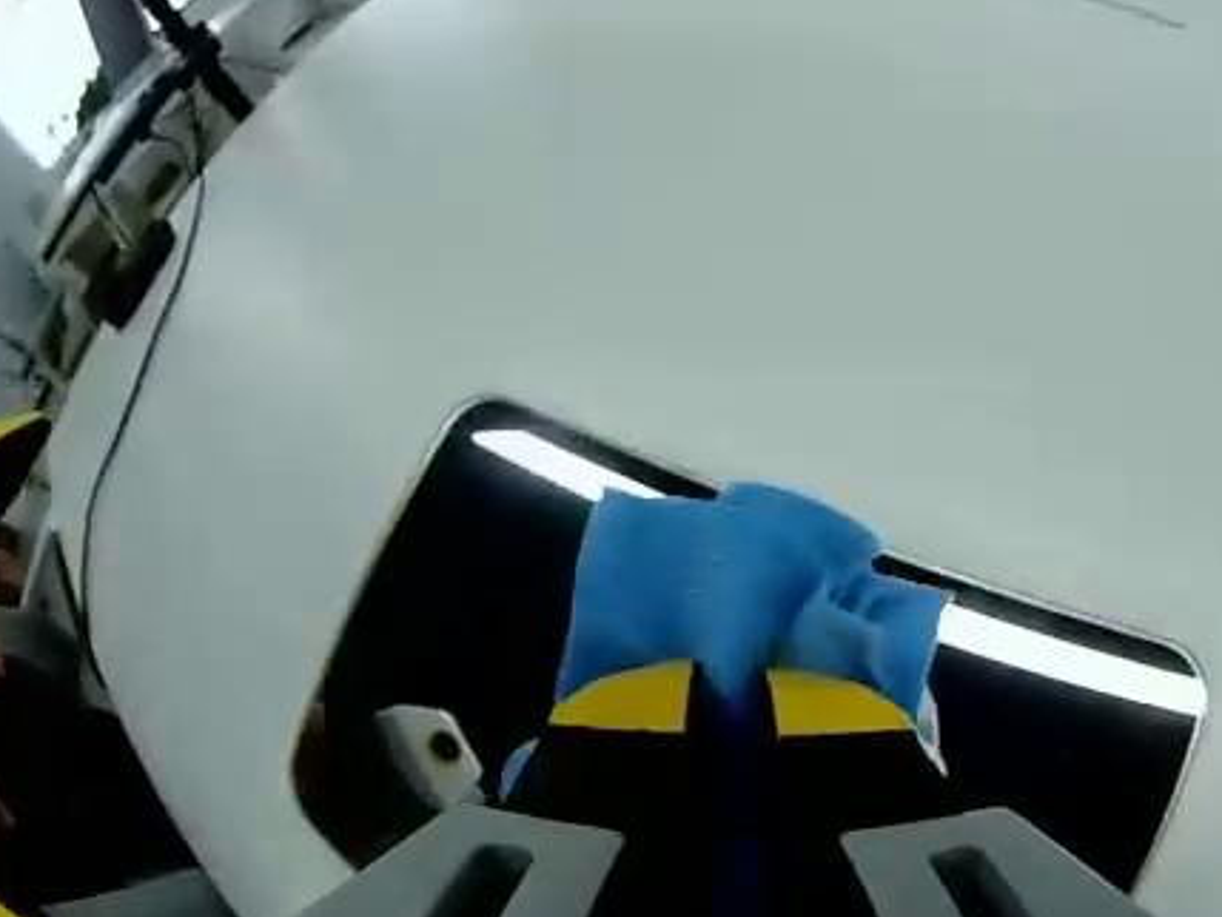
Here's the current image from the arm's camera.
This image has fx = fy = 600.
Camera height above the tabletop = 14.6 cm
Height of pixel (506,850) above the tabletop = 8.5 cm
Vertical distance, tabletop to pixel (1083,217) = 0.0 cm
